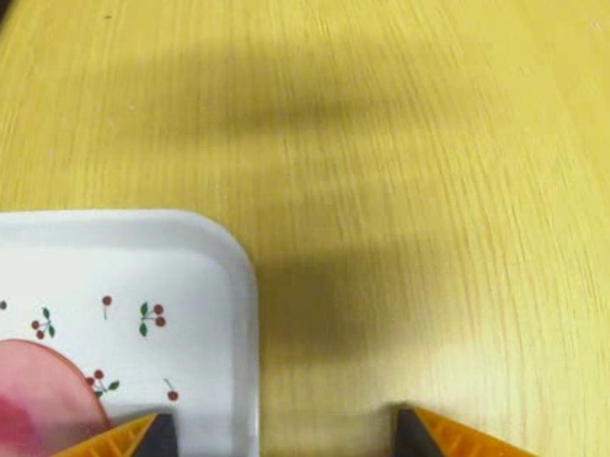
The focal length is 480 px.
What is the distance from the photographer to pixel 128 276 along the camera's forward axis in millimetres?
176

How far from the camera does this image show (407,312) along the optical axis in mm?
171

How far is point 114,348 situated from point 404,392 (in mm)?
111

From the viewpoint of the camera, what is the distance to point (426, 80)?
20.1cm

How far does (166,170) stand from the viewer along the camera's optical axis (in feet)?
0.631

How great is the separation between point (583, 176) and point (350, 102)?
111 mm

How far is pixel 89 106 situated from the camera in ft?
0.671

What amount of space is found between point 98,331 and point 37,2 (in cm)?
23.5

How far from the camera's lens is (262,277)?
0.177 m

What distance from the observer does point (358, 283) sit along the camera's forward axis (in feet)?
0.575

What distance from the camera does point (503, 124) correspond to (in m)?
0.194

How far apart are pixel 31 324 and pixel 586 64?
30.0 centimetres

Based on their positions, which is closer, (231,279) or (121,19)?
(231,279)

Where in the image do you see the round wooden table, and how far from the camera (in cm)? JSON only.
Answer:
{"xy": [453, 173], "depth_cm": 18.7}

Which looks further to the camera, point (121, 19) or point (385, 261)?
point (121, 19)

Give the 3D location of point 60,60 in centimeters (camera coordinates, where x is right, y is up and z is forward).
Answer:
(-12.9, 10.4, 21.5)

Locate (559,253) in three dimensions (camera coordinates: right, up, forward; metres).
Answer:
(0.105, -0.011, 0.176)

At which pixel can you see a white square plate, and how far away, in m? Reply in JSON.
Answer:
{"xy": [132, 303], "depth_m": 0.173}
